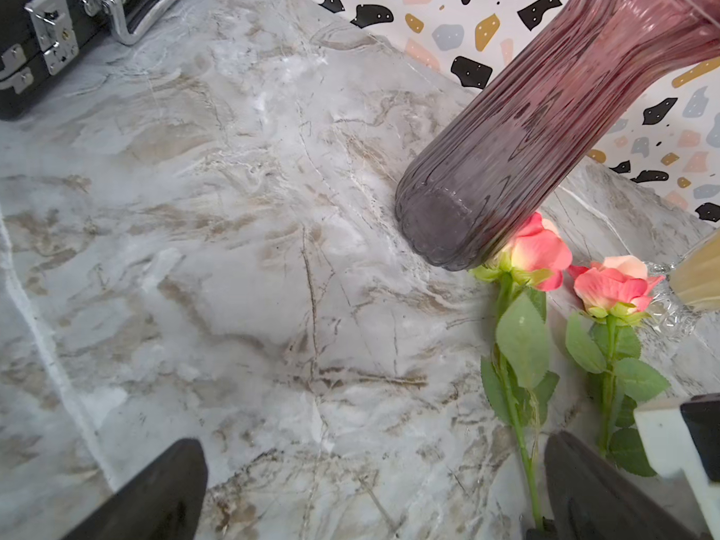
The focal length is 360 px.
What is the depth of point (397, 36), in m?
0.47
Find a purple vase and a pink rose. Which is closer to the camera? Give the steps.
Purple vase: at (659, 11), depth ≈ 15.6 cm
Pink rose: at (613, 286), depth ≈ 31.9 cm
Depths: 15.6 < 31.9
Closer to the camera: purple vase
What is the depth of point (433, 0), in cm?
43.3
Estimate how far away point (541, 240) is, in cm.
30.0
